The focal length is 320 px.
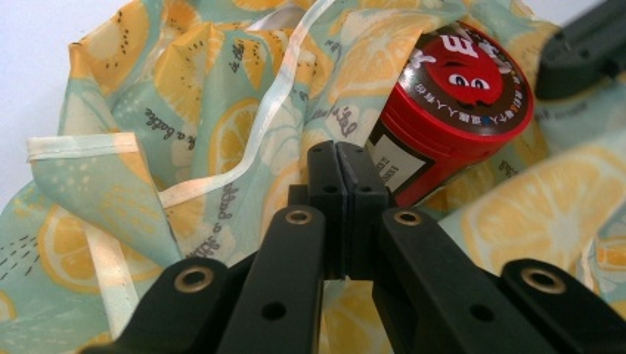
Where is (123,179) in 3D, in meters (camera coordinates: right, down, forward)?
(-0.048, 0.000, 0.080)

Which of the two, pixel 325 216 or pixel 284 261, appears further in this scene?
pixel 325 216

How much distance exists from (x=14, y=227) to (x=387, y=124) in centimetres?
13.8

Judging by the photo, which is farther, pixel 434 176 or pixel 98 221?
pixel 434 176

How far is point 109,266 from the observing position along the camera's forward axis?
0.082 m

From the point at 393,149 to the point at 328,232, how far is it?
57 mm

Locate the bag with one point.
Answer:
(207, 96)

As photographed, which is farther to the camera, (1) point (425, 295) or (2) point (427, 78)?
(2) point (427, 78)

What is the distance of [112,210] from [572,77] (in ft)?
0.515

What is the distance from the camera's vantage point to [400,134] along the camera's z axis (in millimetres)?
120

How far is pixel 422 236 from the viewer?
0.068m

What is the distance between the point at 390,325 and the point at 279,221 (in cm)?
3.4

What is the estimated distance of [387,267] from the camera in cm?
7.5

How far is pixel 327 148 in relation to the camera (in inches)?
4.19

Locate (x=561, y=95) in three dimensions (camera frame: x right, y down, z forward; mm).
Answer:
(99, -33, 126)

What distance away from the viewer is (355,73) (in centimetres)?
12.5

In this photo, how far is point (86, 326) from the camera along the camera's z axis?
0.103 meters

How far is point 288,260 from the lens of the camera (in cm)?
6.2
